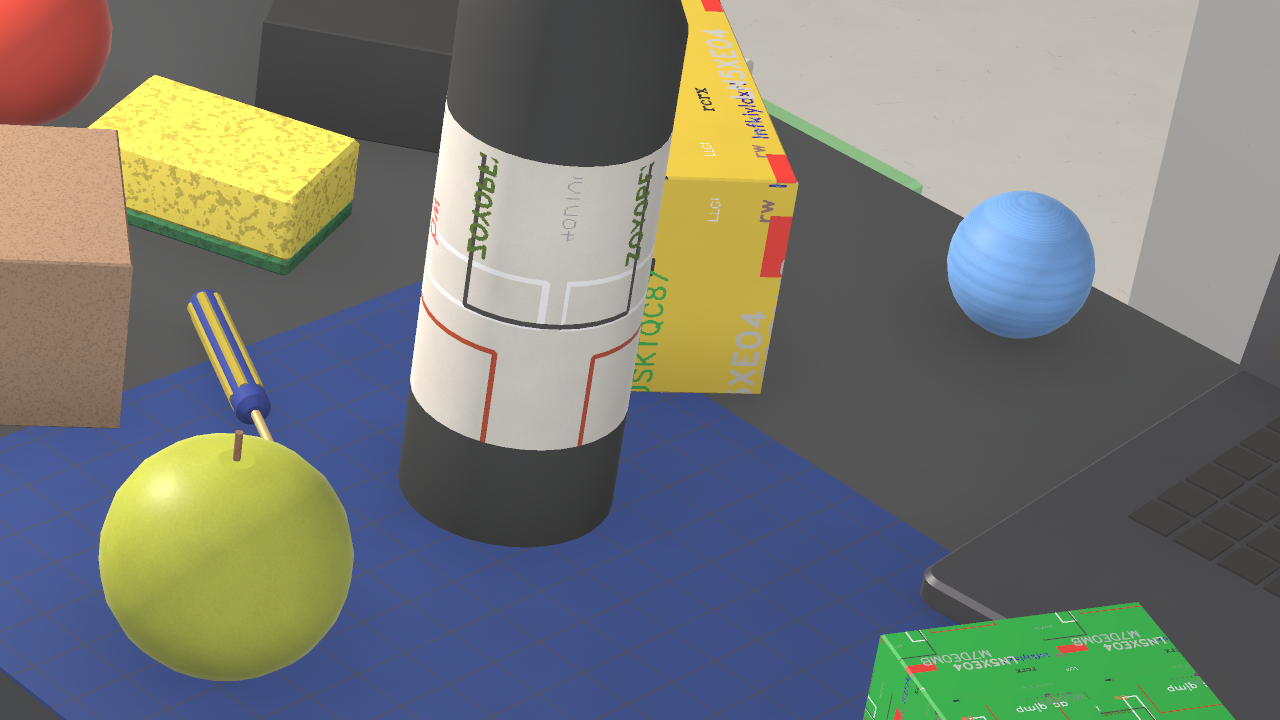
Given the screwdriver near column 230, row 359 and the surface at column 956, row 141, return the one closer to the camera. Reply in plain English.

Looking at the screwdriver near column 230, row 359 and the surface at column 956, row 141, what sits nearer the lens is the screwdriver near column 230, row 359.

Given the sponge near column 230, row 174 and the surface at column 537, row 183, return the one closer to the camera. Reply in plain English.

Looking at the sponge near column 230, row 174 and the surface at column 537, row 183, what sits nearer the lens is the surface at column 537, row 183.

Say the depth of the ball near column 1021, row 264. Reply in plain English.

The distance from the camera to the ball near column 1021, row 264 is 1.51 m.

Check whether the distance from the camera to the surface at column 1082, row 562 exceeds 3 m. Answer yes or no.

No.

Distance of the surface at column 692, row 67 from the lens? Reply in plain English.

From where the picture was taken, the surface at column 692, row 67 is about 1.50 m away.

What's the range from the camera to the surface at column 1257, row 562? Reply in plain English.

In camera coordinates, the surface at column 1257, row 562 has a depth of 1.41 m.

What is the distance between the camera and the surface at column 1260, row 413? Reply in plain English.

Seen from the camera, the surface at column 1260, row 413 lies at a depth of 1.50 m.

